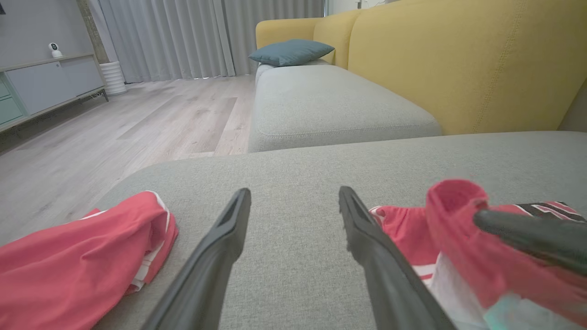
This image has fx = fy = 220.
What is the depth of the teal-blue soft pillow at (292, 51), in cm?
168.0
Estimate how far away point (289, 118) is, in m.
0.63
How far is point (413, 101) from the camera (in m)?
0.81
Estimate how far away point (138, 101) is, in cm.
232.5
